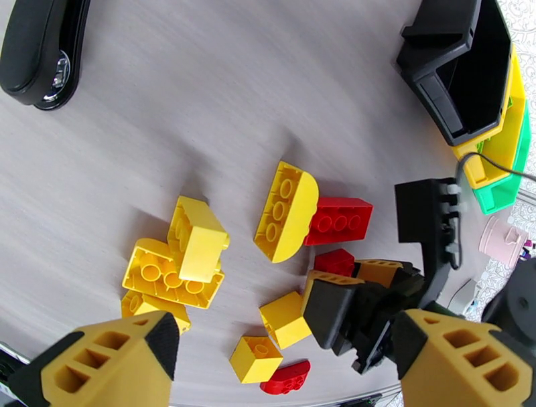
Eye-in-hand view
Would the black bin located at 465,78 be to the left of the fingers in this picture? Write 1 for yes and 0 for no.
0

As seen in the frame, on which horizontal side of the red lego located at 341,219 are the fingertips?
left

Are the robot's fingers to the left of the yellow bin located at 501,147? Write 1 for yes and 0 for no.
1

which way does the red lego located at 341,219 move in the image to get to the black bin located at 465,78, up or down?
up

